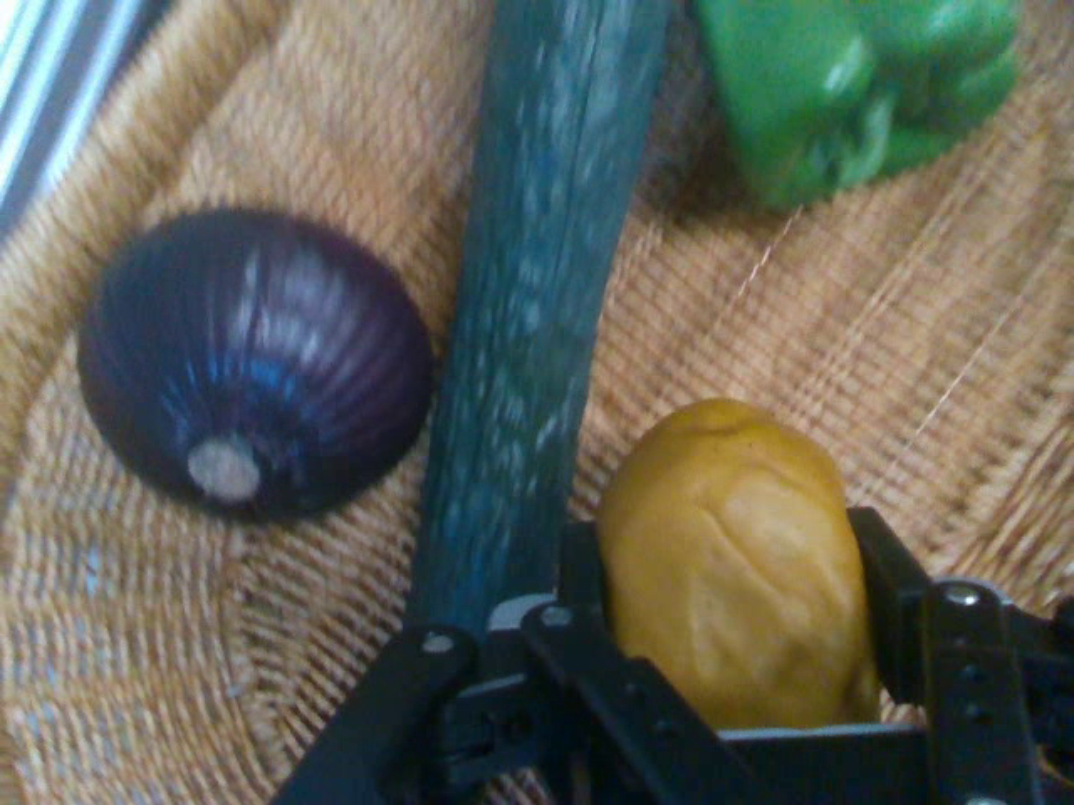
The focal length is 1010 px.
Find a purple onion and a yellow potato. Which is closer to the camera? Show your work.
Purple onion: pixel (250, 361), depth ~ 21.2 cm
Yellow potato: pixel (732, 545), depth ~ 15.6 cm
Compare the depths: 15.6 < 21.2
Closer: yellow potato
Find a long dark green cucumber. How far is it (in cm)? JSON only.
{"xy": [529, 336], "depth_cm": 22.3}
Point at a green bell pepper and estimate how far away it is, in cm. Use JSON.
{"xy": [858, 84], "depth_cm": 21.5}
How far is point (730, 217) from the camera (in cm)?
26.7
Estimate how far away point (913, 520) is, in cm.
25.1
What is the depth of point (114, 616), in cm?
26.1
